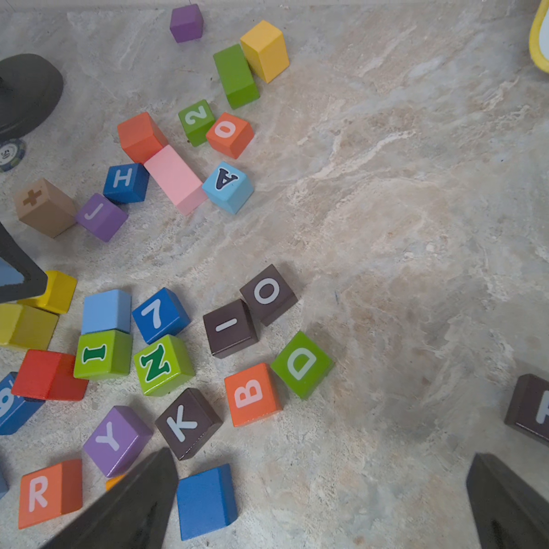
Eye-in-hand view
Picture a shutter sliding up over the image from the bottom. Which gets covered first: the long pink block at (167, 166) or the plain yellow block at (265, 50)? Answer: the long pink block
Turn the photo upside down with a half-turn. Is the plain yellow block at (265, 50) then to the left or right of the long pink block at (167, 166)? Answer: left
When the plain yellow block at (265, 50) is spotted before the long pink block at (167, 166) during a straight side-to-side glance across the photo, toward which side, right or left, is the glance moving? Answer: left
